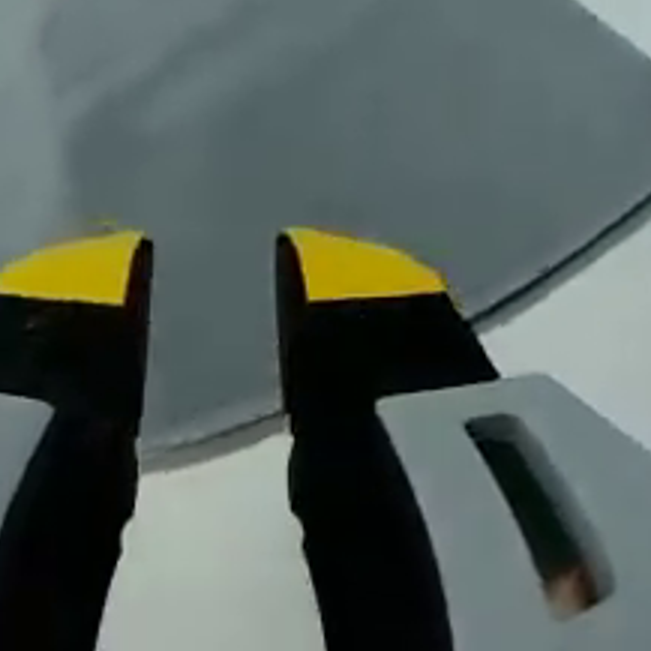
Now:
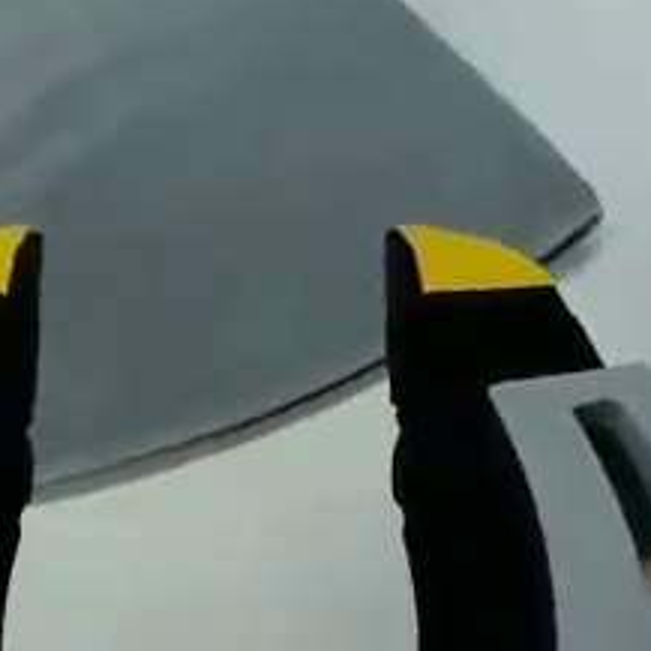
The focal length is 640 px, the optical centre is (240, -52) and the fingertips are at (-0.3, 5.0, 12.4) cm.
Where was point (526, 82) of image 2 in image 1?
[634, 29]
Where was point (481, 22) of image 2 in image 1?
out of view
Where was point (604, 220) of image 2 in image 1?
out of view
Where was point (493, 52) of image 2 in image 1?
[599, 3]
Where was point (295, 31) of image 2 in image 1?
out of view
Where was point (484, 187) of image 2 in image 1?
[612, 118]
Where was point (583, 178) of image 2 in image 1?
out of view
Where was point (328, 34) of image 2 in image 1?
out of view
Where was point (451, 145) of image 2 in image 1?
[584, 77]
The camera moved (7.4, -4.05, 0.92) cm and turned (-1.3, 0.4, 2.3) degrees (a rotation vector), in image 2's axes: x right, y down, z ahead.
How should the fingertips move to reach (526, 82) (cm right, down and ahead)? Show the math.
Match in image 1: (634, 29)
Lens distortion: too large to triangulate
Estimated depth: about 29.8 cm
Right of the camera: about 14.6 cm
Down from the camera: about 6.9 cm
From the fingertips = (right, down, depth) - fingertips = (14.6, 6.9, 29.8) - (-0.3, 5.0, 12.4) = (14.9, 1.9, 17.4) cm
Is that point where the fingertips would close? no
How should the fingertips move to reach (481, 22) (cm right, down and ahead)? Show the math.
Match in image 1: out of view, so can't triangulate
Estimated depth: about 34.2 cm
Right of the camera: about 13.7 cm
Down from the camera: about 4.2 cm
From the fingertips = (right, down, depth) - fingertips = (13.7, 4.2, 34.2) - (-0.3, 5.0, 12.4) = (14.0, -0.8, 21.8) cm
Is that point where the fingertips would close? no
